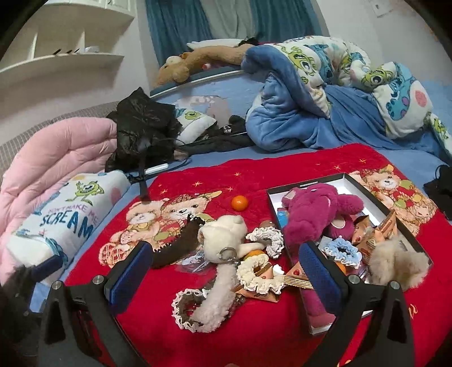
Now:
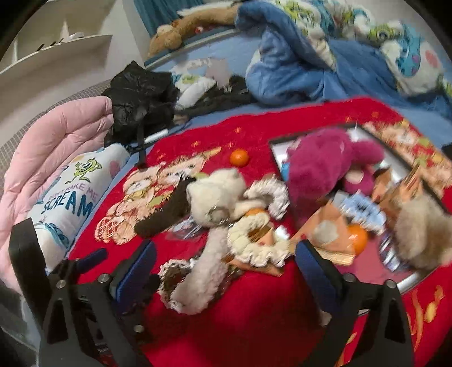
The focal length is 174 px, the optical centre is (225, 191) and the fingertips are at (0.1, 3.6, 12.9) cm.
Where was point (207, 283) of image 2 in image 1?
[221, 307]
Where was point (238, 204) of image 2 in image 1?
[242, 245]
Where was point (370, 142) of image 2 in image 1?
[353, 195]
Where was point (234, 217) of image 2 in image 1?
[239, 256]
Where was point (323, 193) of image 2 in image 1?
[311, 238]
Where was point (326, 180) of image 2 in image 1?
[315, 228]
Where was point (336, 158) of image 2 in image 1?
[324, 210]
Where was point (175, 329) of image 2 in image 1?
[189, 346]
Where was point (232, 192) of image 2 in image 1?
[238, 236]
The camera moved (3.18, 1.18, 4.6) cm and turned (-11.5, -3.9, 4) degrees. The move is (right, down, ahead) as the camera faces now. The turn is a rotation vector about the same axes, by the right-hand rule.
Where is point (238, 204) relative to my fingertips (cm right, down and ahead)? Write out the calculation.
Match in image 1: (242, 245)
Lens distortion: small
Corrected for the turn = (242, 245) rotated by (11.5, 3.9, -4) degrees = (256, 207)
Shift in x = 256 - 238 = 18 px
Pixels from centre = 256 - 225 = 31 px
Depth = (focal length × move right - pixels from centre × move ahead) / shift = (174 × 3.18 - 31 × 4.6) / 18 = (553.32 - 142.6) / 18 = 410.72 / 18 = 22.8 cm
Right of the camera = (x - centre x) × depth / focal length = (238 - 225) × 22.8 / 174 = 1.7 cm
Down from the camera = (y - centre y) × depth / focal length = (204 - 191) × 22.8 / 174 = 1.7 cm
Offset = (right, down, depth) - fingertips = (1.7, 1.7, 22.8) - (0.1, 3.6, 12.9) = (1.6, -1.9, 9.9) cm
If I closed now, would that point be between the fingertips? no
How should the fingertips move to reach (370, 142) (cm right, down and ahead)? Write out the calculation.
Match in image 1: (353, 195)
Lens distortion: too large to triangulate
Depth ≈ 15.2 cm
Right of the camera ≈ 17.9 cm
Down from the camera ≈ -6.1 cm
Offset = (right, down, depth) - fingertips = (17.9, -6.1, 15.2) - (0.1, 3.6, 12.9) = (17.8, -9.7, 2.3) cm
If I closed now, would that point be between the fingertips? no
